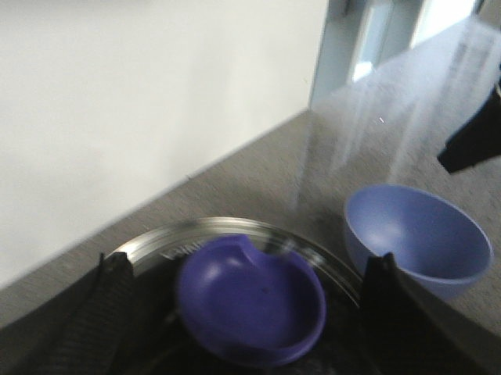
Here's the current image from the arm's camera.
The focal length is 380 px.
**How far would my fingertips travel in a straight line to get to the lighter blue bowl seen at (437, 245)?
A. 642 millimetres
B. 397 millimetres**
B

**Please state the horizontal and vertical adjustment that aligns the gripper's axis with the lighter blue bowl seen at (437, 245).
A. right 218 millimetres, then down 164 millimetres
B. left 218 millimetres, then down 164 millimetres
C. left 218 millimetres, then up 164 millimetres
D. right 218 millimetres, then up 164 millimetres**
A

